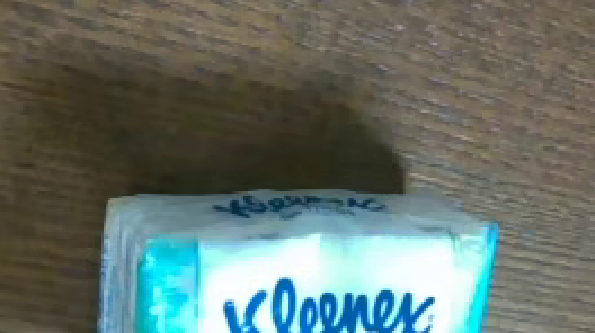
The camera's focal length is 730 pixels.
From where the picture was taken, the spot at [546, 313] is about 14.5cm away.
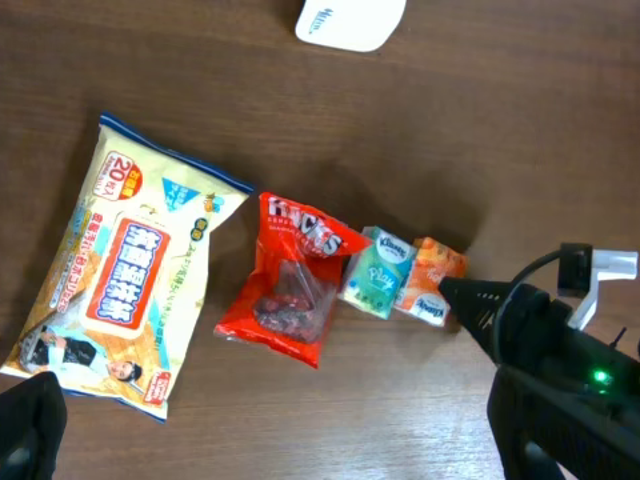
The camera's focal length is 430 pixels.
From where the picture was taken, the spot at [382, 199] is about 44.8cm away.
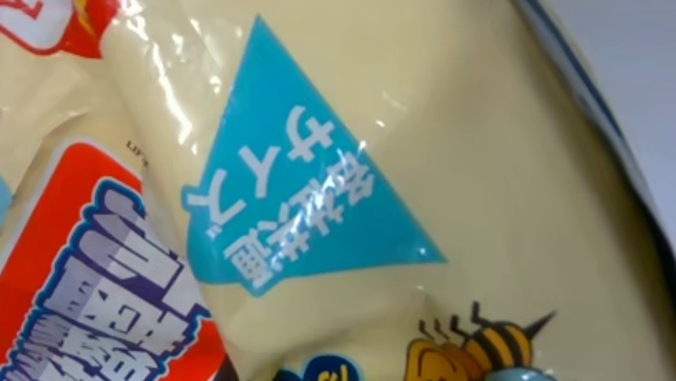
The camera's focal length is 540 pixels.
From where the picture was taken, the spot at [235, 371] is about 7.9cm away.
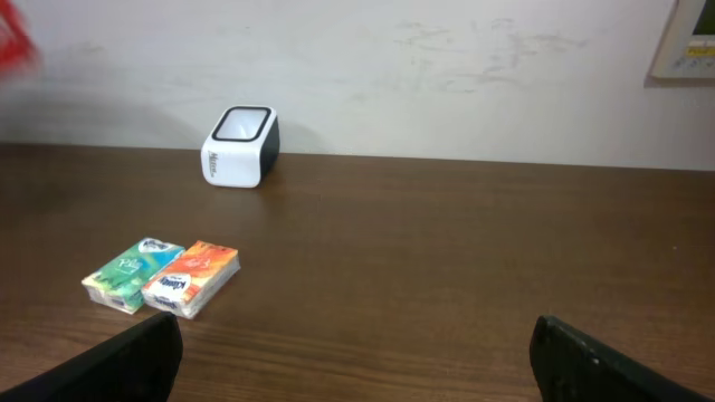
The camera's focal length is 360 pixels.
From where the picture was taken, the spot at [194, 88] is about 61.8cm away.
